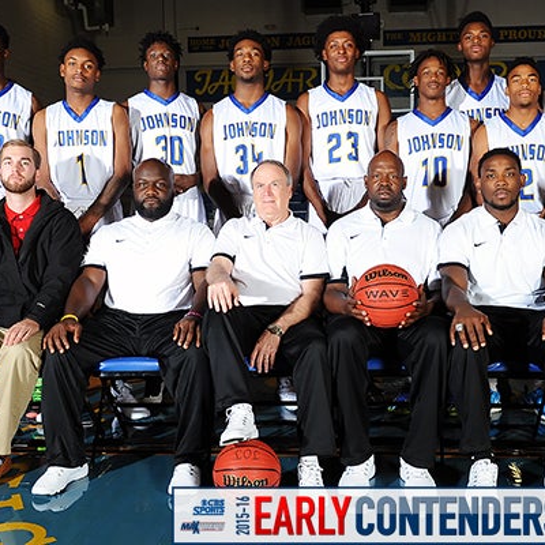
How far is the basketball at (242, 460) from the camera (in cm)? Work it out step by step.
Opposite edges: (212, 465), (281, 465)
Real size ≈ 23.3 cm
Size in pixels = 281 − 212 = 69 px
Focal length ≈ 710 px
Depth = focal length × real size ÷ size in pixels = 710 × 23.3 ÷ 69 = 239.8 cm
